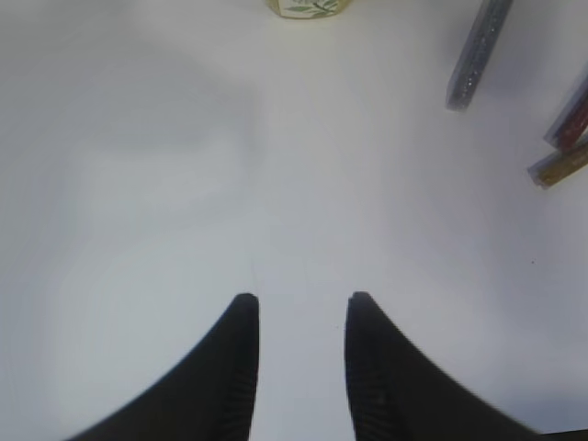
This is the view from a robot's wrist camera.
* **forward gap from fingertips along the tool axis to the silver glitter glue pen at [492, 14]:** 0.248 metres
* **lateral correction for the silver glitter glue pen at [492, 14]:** Right
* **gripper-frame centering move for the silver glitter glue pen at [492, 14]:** Right: 0.135 metres, up: 0.086 metres
